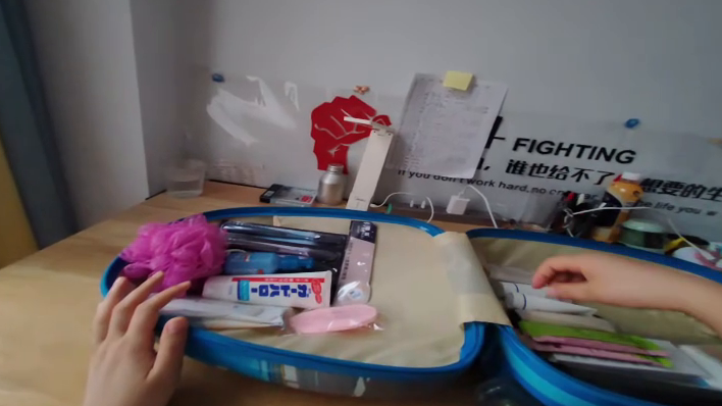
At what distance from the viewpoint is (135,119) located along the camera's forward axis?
1.995 feet

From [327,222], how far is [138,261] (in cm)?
26.7

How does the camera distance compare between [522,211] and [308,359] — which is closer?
[308,359]

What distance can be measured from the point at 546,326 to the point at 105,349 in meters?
0.456

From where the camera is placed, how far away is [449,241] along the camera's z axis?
19.35 inches

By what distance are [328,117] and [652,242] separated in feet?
2.600

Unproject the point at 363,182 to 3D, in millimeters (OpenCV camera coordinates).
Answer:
(6, -71, 787)

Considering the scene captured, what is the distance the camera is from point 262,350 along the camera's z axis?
300 mm

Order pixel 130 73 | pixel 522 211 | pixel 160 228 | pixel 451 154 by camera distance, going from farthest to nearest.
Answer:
pixel 522 211 → pixel 451 154 → pixel 130 73 → pixel 160 228

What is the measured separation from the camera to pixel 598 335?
16.55 inches

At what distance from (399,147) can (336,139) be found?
16.0 centimetres

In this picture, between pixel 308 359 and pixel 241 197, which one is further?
pixel 241 197

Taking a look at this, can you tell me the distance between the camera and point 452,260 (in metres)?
0.452

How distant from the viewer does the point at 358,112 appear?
0.724m

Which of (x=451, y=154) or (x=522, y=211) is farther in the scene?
(x=522, y=211)

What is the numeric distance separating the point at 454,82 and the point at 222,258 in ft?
2.043

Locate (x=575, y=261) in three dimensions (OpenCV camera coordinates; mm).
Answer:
(223, 77, 356)

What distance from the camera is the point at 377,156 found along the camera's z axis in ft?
2.469

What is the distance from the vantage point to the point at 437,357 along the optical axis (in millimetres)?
321

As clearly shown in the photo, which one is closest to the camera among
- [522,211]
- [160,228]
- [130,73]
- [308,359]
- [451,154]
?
[308,359]

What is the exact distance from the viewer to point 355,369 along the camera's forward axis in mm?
299

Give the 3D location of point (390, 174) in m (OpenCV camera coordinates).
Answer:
(0.077, -0.100, 0.826)

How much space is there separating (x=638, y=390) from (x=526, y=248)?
0.244 m
